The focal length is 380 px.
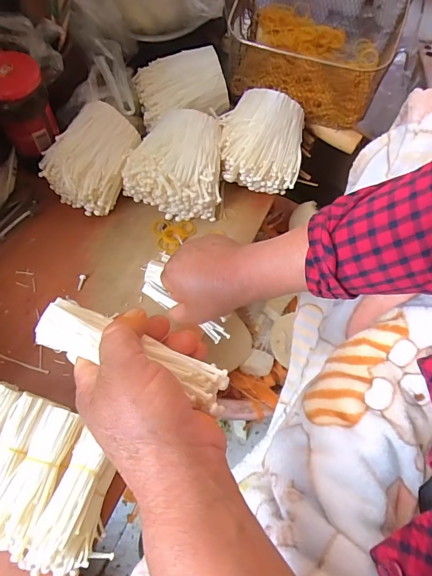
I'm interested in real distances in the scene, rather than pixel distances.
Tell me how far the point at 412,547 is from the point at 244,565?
0.355 ft

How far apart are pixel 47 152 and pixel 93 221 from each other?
3.71 inches

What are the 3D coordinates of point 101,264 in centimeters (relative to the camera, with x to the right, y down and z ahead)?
(-14.1, -2.9, 46.6)

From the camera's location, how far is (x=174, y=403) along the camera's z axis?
20.5 cm

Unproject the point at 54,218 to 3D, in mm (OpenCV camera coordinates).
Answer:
(-204, -88, 478)

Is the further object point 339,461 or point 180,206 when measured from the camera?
point 180,206

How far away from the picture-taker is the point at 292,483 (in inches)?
10.77

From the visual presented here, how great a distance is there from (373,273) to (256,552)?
0.211 m

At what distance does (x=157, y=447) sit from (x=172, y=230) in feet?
1.113

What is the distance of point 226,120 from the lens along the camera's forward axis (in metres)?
0.488

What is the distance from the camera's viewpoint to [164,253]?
480mm

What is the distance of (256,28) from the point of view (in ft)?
1.800

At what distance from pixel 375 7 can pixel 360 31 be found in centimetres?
4.3

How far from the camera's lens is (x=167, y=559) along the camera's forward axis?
0.168 m

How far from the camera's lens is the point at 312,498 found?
0.855ft

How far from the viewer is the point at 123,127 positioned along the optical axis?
47.6 cm

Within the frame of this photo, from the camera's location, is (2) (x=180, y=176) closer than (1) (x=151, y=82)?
Yes

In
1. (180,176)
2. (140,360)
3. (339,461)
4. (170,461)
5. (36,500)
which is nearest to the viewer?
(170,461)

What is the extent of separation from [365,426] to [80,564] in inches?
10.90

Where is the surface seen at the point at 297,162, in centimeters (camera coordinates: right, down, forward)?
(10.9, -16.9, 50.7)

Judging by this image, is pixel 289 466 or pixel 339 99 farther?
pixel 339 99

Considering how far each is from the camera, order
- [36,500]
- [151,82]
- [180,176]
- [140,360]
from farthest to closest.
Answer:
[151,82]
[180,176]
[36,500]
[140,360]

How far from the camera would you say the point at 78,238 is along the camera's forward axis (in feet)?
1.558
